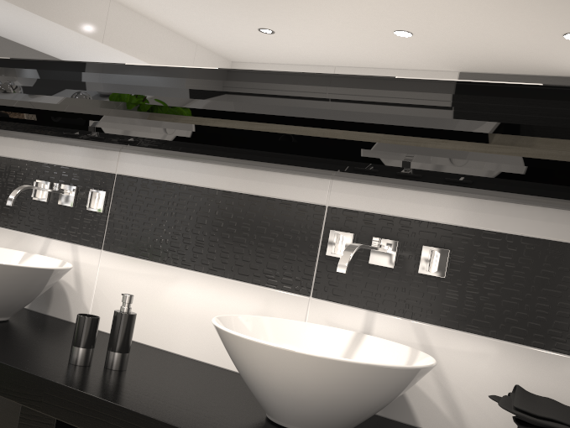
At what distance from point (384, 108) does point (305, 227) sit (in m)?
0.51

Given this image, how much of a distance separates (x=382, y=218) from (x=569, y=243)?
1.68ft

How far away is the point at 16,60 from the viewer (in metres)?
2.61

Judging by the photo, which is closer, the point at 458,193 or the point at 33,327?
the point at 458,193

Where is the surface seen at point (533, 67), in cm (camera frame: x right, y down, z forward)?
(57, -34, 172)

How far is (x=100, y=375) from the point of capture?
195cm

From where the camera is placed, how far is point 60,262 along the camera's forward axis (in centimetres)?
267

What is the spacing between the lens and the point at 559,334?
187cm

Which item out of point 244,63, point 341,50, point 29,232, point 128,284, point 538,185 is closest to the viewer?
point 538,185

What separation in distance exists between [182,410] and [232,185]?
0.87m

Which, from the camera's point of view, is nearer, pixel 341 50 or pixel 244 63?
pixel 341 50

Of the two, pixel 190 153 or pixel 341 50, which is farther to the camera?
pixel 190 153

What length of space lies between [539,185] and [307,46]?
710 mm

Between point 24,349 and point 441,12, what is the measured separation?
1.45m

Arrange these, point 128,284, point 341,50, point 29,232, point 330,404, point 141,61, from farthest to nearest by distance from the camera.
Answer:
point 29,232 → point 128,284 → point 141,61 → point 341,50 → point 330,404

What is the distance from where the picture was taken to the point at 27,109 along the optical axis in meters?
2.62

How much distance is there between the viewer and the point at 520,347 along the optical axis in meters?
1.91

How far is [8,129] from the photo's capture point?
9.17 ft

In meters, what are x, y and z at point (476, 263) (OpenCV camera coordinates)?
(0.51, 0.13, 1.99)

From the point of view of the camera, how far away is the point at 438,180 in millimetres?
1933

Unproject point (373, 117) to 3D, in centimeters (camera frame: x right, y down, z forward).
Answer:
(23, -25, 192)

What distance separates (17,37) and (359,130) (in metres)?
1.38

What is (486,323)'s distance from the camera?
6.44ft
